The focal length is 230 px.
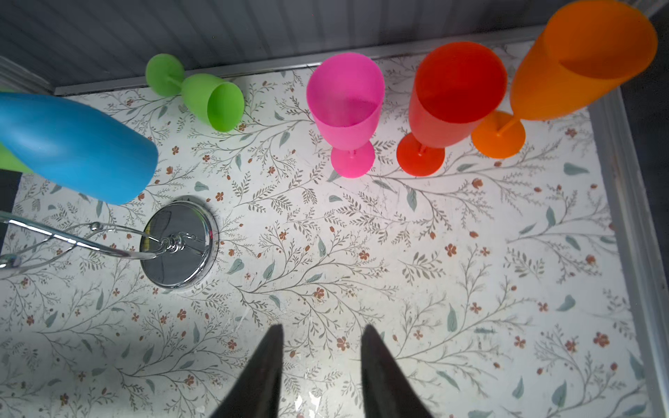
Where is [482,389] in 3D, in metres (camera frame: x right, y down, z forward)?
(0.213, 0.230, 0.311)

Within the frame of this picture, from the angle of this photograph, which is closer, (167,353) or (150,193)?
(167,353)

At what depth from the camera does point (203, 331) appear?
1.290 feet

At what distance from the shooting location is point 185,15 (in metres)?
0.41

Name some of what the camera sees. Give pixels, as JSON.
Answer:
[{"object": "orange glass", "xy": [579, 61]}, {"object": "pink glass", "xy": [345, 98]}, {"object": "red glass", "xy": [452, 94]}]

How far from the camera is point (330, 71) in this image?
0.27 meters

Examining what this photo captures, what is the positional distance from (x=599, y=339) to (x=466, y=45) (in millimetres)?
379

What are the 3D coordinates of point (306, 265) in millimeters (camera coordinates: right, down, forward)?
(-26, 95, 384)

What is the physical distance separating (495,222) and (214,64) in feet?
2.00

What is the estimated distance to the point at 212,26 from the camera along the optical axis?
0.43 metres

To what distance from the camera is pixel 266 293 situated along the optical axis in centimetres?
38.6

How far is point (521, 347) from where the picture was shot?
0.31 meters

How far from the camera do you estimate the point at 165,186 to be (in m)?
0.46

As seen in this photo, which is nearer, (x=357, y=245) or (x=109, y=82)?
(x=357, y=245)

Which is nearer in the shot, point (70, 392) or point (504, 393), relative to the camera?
point (504, 393)

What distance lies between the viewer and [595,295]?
1.012 ft

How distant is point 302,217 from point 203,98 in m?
0.25

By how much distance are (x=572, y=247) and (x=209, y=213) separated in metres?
0.56
